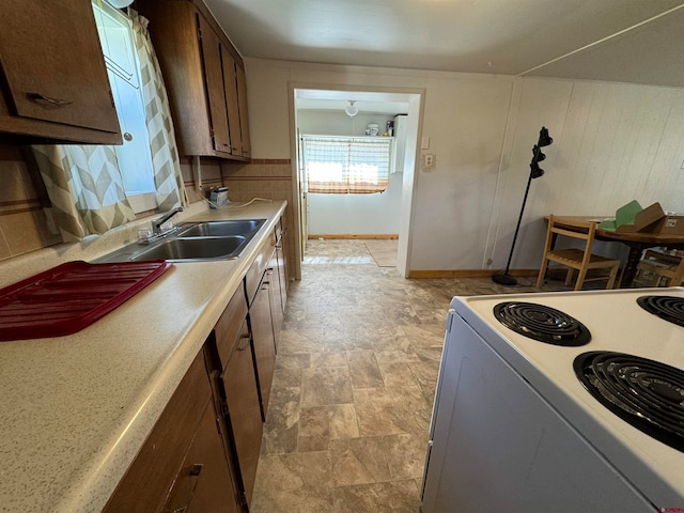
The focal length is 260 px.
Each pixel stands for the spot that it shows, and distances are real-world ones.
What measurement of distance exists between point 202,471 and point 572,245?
4.23 m

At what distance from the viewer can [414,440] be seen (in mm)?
1279

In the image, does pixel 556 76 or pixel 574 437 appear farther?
pixel 556 76

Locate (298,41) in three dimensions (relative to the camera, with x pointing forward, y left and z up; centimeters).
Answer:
(208, 35, 174)

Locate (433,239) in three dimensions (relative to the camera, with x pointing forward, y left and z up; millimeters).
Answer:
(3117, -1106, 201)

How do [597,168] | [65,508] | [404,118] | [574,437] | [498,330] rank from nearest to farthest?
[65,508], [574,437], [498,330], [597,168], [404,118]

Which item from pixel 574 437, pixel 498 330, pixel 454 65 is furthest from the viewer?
pixel 454 65

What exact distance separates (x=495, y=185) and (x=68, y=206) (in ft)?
11.4

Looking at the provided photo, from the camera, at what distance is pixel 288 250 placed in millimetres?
2902

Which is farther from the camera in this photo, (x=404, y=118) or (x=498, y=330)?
(x=404, y=118)

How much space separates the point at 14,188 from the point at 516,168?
3.78 metres

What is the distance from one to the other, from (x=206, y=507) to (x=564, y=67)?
3.91 m

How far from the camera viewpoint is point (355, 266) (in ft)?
11.7

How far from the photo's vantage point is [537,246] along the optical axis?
3219mm

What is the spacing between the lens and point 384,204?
4.86 m

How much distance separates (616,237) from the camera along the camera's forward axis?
2283 mm

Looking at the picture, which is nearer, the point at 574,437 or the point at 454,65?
the point at 574,437

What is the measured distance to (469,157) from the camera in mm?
2863

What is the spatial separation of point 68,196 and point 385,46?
2.37 m

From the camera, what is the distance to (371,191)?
15.4 feet

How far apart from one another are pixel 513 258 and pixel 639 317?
113 inches

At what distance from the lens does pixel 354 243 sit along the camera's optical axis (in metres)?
4.73

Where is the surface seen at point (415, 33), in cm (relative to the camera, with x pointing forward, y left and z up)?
(192, -55, 167)
